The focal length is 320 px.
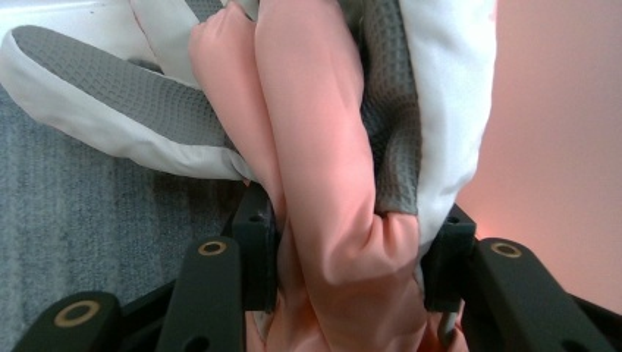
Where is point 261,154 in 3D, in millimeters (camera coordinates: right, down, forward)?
(-12, -5, 76)

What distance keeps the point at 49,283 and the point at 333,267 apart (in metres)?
0.117

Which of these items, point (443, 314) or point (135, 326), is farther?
point (443, 314)

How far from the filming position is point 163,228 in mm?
138

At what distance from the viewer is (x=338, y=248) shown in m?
0.069

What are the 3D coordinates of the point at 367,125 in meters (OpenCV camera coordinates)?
(0.013, -0.012, 0.076)

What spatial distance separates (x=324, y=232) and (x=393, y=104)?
31mm

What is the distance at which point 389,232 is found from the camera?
0.070 meters

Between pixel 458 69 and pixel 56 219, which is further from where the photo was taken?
pixel 56 219

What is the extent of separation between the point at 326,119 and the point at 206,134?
0.041 metres

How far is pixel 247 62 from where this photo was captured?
0.242 ft

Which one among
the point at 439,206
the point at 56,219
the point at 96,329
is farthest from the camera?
the point at 56,219

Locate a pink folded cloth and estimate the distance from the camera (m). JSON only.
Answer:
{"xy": [323, 182], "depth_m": 0.067}

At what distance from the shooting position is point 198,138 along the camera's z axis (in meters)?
0.089

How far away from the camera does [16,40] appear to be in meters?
0.074

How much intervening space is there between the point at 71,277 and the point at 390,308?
12.1 centimetres

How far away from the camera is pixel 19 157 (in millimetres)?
122

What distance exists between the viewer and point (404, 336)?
7.8 centimetres
